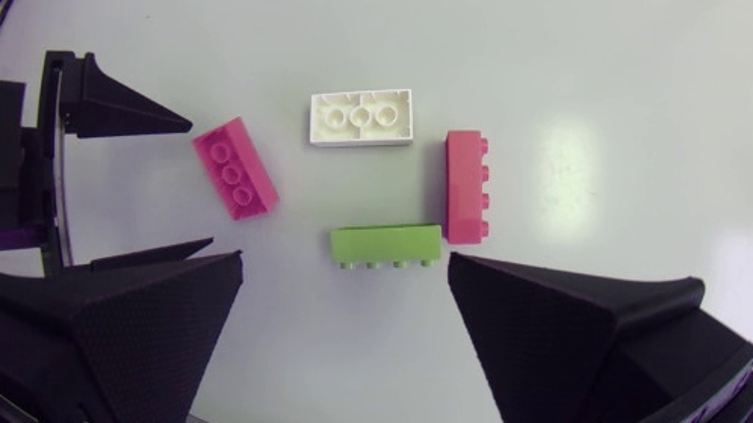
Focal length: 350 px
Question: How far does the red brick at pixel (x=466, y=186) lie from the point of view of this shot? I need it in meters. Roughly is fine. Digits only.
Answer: 0.18

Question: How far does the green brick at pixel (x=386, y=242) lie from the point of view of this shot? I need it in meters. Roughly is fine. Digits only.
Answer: 0.19

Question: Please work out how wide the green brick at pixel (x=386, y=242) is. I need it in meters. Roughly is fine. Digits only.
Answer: 0.02

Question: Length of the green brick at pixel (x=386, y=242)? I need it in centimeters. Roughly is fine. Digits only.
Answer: 6

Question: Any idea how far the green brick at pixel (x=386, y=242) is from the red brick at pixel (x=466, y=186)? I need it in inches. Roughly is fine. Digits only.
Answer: 2

